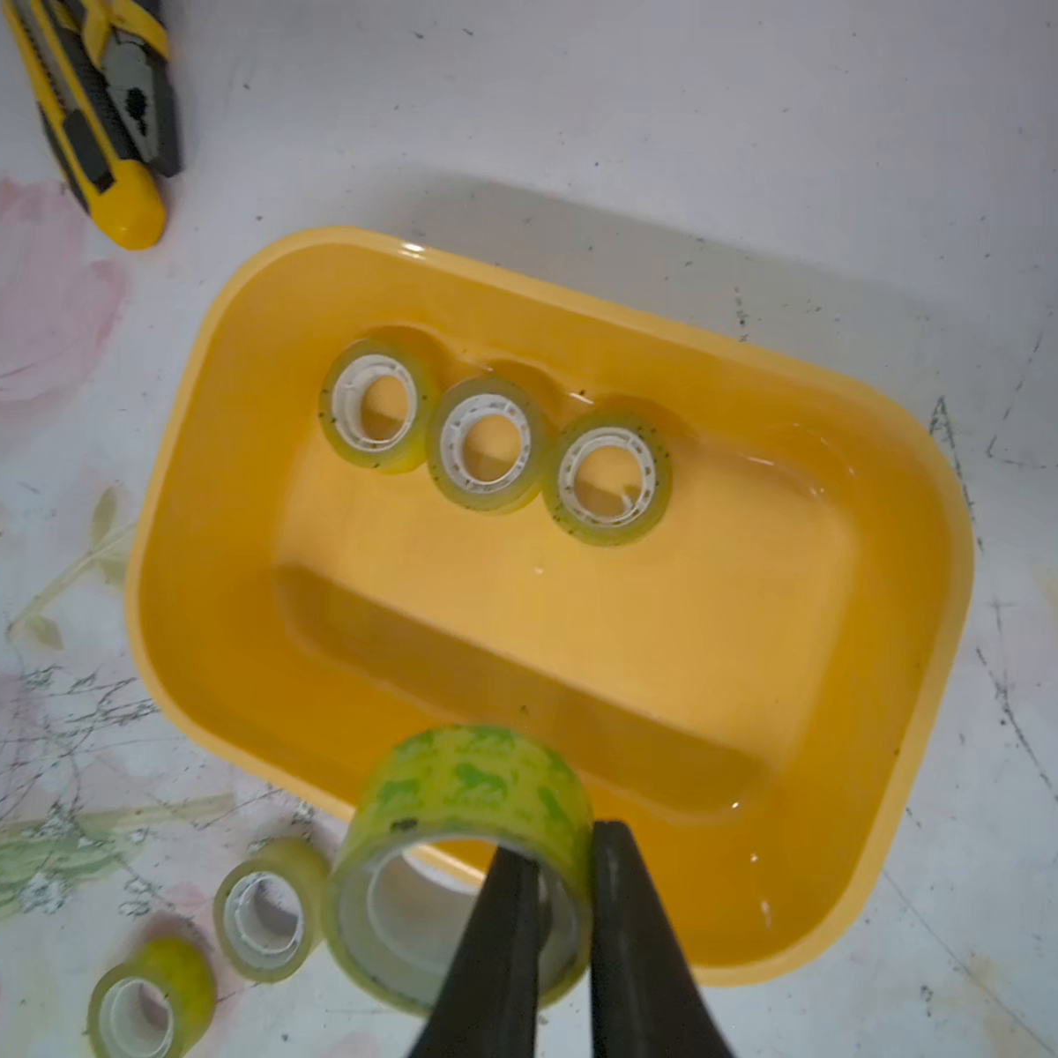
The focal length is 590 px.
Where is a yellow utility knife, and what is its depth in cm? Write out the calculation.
Pixel: (111, 182)
Edge pixels: (46, 137), (113, 105)
Apparent size = √((113 − 46)² + (137 − 105)²) = 74 px
Real size ≈ 3.4 cm
Distance from the camera = focal length × real size ÷ apparent size = 590 × 3.4 ÷ 74 = 27.1 cm
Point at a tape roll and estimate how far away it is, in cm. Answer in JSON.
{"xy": [270, 897], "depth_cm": 25.6}
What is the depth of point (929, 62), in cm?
22.6
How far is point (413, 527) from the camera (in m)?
0.25
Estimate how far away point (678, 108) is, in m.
0.24
